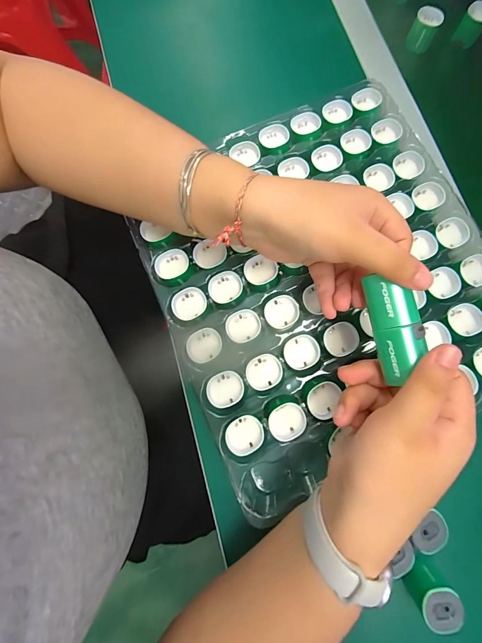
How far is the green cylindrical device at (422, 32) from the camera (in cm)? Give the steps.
Endpoints: (436, 7), (410, 51)
True size ≈ 6.3 cm
Size in pixels = √((436 − 410)² + (51 − 7)²) = 51 px
Focal length ≈ 310 px
Distance from the camera = focal length × true size ÷ size in pixels = 310 × 6.3 ÷ 51 = 38.3 cm
